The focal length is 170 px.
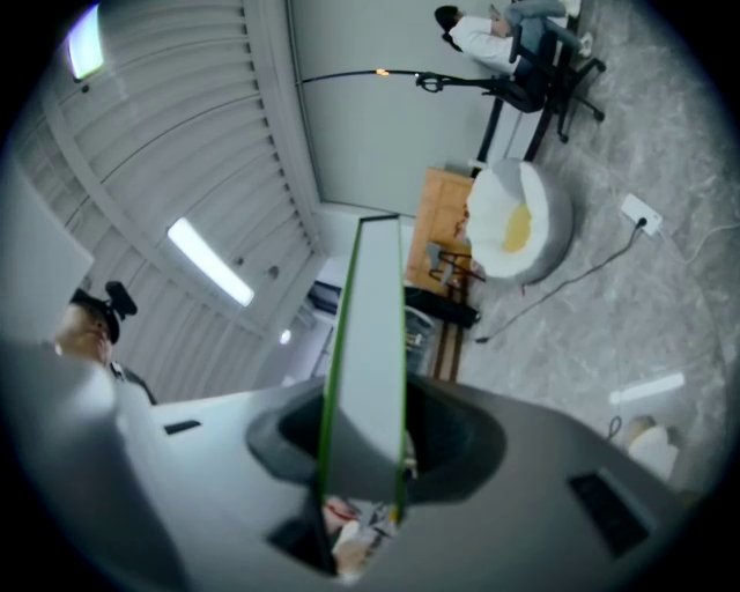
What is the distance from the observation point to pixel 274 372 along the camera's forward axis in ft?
18.941

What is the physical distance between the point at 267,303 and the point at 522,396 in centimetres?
319.0

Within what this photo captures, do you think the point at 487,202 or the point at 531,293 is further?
the point at 487,202

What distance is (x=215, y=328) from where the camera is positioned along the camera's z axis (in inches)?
67.60

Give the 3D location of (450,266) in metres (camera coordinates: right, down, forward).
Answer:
(0.931, -0.285, 2.029)

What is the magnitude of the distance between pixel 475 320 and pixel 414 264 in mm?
1356

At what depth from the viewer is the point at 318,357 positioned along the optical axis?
7220 mm

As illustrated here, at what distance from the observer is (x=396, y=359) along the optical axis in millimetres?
78

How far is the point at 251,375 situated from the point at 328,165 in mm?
3313

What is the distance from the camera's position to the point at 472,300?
2.104 metres

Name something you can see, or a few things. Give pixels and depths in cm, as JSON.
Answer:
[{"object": "book", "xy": [370, 347], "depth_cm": 8.2}, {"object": "seat", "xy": [520, 226], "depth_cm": 95.9}]

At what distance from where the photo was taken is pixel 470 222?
1.365 metres

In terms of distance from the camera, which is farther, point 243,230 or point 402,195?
point 402,195

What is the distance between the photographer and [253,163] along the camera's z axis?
1517 mm

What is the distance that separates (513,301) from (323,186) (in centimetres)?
284.7

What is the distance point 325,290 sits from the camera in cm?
634.7

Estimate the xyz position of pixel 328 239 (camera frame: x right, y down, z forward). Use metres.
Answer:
(-0.854, -0.932, 3.126)

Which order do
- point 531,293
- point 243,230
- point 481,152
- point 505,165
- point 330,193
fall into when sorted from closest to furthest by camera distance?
point 505,165
point 531,293
point 481,152
point 243,230
point 330,193
